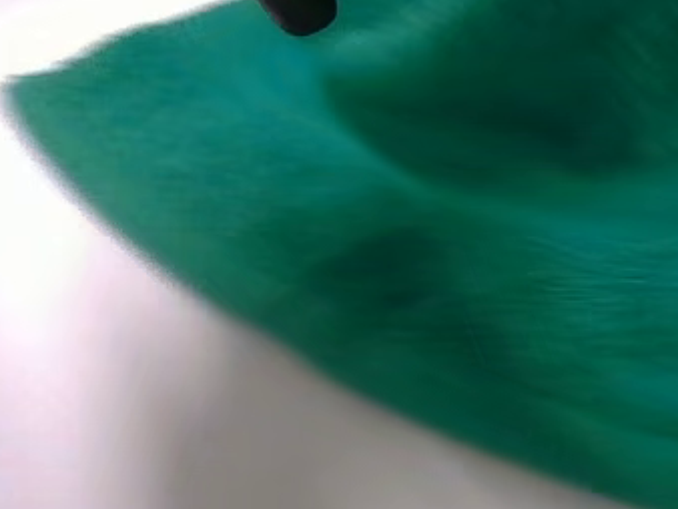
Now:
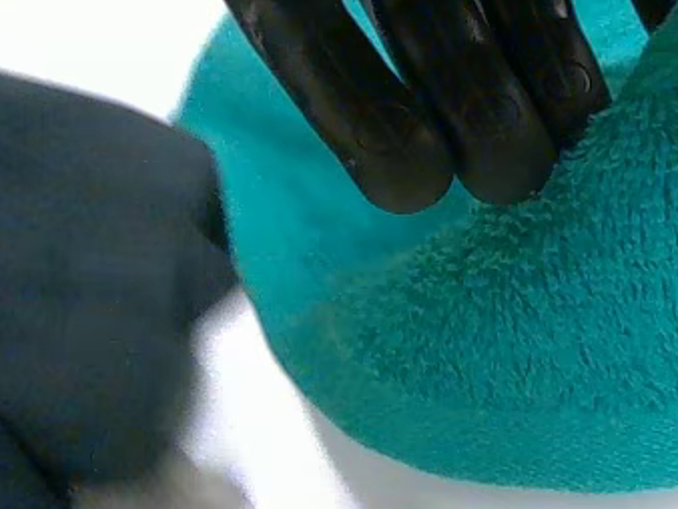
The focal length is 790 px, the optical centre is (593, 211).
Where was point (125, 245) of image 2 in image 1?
out of view
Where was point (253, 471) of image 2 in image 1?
out of view
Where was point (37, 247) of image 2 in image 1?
out of view
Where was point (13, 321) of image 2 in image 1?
out of view
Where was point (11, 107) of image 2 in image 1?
out of view
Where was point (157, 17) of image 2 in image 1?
out of view
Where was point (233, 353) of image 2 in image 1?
out of view
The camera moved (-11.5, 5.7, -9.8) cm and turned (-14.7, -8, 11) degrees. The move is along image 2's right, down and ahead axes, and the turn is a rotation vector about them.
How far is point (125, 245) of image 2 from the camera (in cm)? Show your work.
Match in image 1: out of view, so can't triangulate
Depth ≈ 25.3 cm
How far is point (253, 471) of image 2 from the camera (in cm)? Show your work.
Match in image 1: out of view, so can't triangulate
Depth ≈ 23.2 cm
